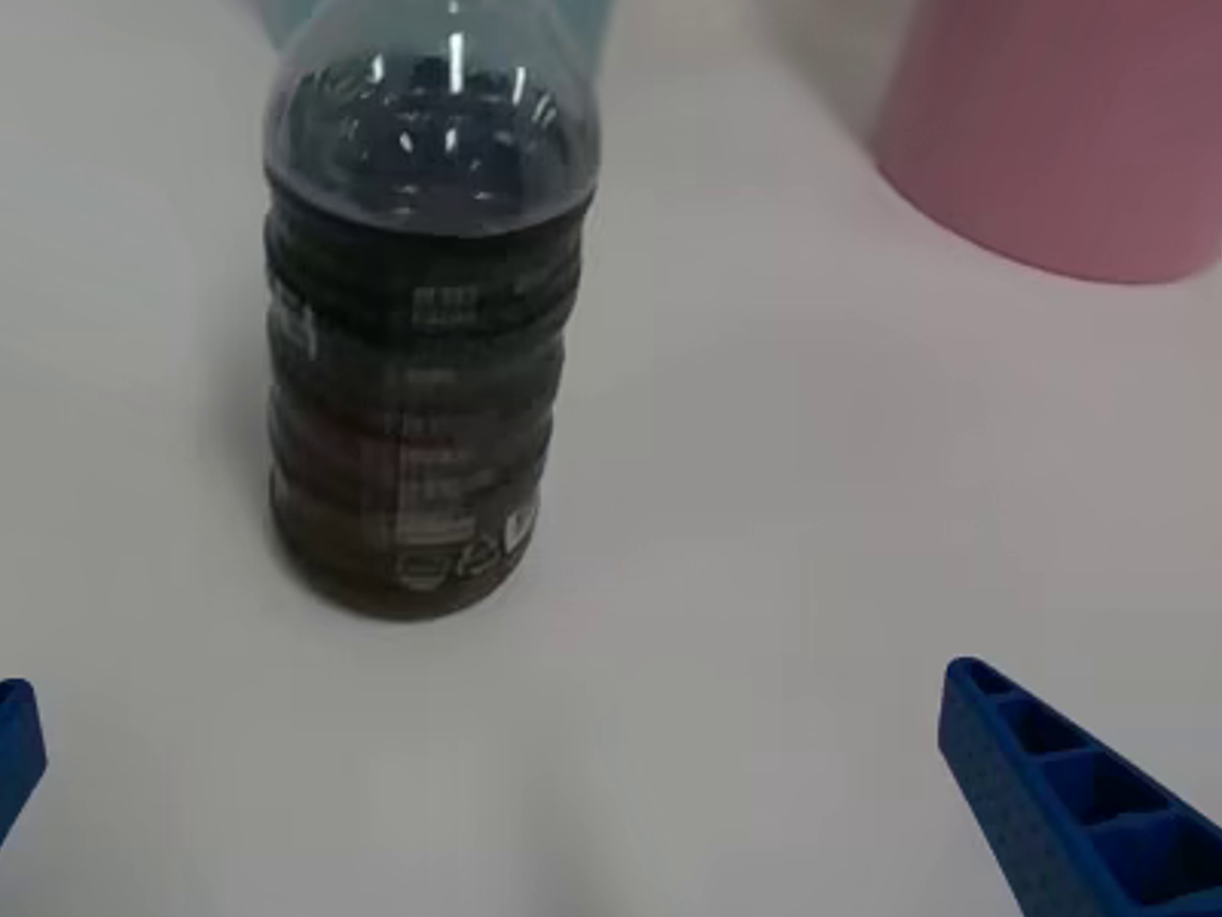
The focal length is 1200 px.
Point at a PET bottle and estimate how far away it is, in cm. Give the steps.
Location: (426, 301)
Edges: (267, 206), (591, 206)
Size in pixels = 591 - 267 = 324 px
True size ≈ 6.5 cm
Distance = focal length · true size / size in pixels = 1200 · 6.5 / 324 = 24.1 cm
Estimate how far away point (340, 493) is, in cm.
27.3
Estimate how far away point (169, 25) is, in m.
0.531
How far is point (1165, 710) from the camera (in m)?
0.296
